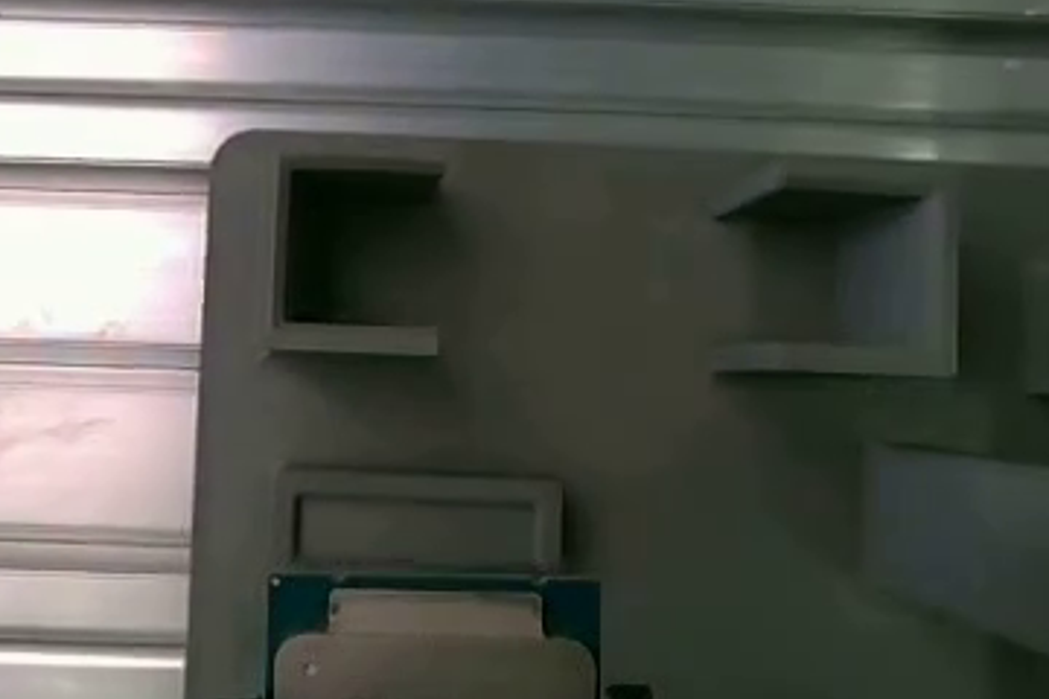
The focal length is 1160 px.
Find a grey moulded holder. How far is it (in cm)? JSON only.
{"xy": [849, 237], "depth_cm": 24.0}
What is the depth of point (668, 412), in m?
0.244
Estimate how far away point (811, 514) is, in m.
0.244
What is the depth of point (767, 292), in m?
0.246
